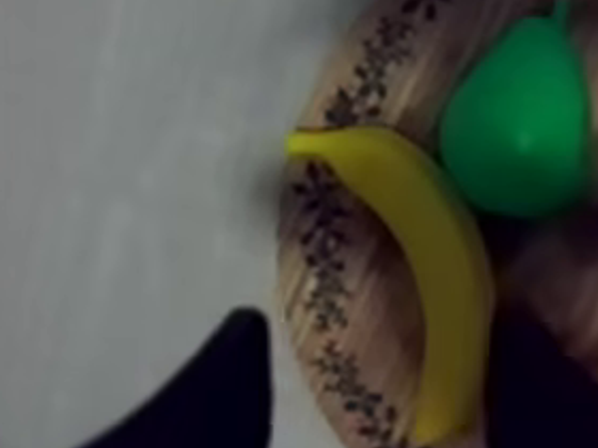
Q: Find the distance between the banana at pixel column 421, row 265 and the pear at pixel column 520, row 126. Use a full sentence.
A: In the real scene, the banana and the pear are separated by 2.8 inches, point to point.
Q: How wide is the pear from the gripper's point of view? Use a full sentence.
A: The pear measures 2.3 inches across.
